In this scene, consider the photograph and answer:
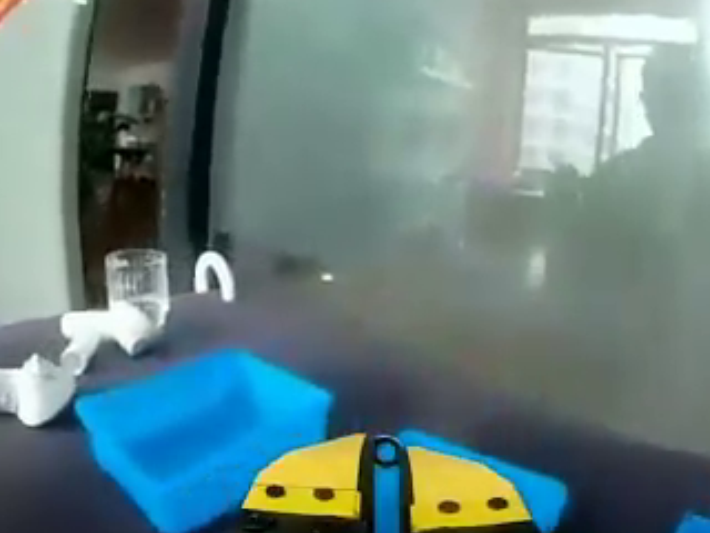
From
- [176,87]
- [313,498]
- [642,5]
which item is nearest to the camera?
[313,498]

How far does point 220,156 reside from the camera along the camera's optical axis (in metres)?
0.721

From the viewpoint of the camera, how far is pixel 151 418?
0.335 meters

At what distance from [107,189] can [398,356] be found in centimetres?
133.9

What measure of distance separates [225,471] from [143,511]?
0.072m

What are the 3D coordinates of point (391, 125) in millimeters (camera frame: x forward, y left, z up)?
(504, -40, 156)

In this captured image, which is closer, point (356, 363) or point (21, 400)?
point (21, 400)

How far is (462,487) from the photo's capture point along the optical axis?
8.4 centimetres

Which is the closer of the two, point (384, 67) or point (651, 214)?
point (651, 214)

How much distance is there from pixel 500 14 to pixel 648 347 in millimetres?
347

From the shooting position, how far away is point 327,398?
0.342 m

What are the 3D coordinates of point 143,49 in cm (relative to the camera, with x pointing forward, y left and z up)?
(114.1, 61.9, 59.5)

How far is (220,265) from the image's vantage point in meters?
0.682

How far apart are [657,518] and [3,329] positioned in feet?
2.269

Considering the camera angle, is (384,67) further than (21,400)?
Yes

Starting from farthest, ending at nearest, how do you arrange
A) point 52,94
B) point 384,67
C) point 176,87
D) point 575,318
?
point 52,94 > point 176,87 > point 384,67 > point 575,318

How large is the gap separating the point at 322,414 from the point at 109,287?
13.92 inches

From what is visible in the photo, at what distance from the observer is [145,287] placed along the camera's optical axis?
544 mm

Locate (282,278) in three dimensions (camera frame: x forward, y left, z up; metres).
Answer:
(0.676, 0.104, -0.018)

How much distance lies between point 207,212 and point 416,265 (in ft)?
1.293

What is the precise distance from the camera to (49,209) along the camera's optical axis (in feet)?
4.416

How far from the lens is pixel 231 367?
1.298ft

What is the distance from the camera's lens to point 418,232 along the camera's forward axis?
507 mm
